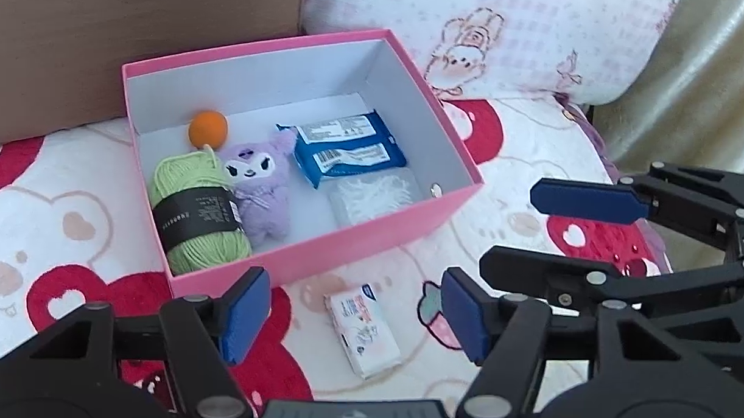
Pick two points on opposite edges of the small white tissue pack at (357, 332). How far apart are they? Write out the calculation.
Actual size ≈ 4.7 cm
Endpoints: (340, 341), (386, 320)
Apparent size = √((386 − 340)² + (341 − 320)²) = 51 px
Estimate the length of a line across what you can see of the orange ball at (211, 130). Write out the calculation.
Actual size ≈ 4.2 cm
Endpoints: (187, 130), (228, 130)
Apparent size = 228 − 187 = 41 px
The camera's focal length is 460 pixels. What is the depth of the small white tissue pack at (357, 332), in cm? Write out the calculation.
Depth = focal length × actual size / apparent size = 460 × 4.7 / 51 = 42.4 cm
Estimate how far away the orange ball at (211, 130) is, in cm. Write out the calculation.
Depth = focal length × actual size / apparent size = 460 × 4.2 / 41 = 47.1 cm
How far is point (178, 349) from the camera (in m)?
0.077
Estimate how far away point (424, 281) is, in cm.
45.9
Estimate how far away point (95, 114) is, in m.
0.423
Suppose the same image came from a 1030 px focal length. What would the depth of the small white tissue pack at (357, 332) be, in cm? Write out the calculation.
Depth = focal length × actual size / apparent size = 1030 × 4.7 / 51 = 94.9 cm
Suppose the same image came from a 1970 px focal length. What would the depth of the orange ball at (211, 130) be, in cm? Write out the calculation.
Depth = focal length × actual size / apparent size = 1970 × 4.2 / 41 = 201.8 cm
